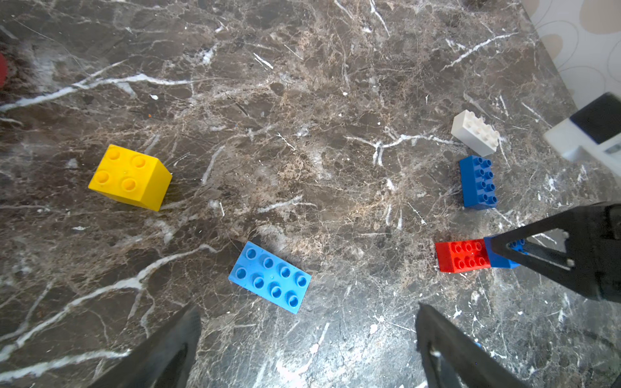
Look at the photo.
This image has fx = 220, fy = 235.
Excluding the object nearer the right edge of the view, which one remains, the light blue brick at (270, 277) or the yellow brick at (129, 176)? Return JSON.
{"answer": "the yellow brick"}
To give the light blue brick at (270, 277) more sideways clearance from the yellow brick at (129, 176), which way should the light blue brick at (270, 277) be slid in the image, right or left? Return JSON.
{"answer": "right"}
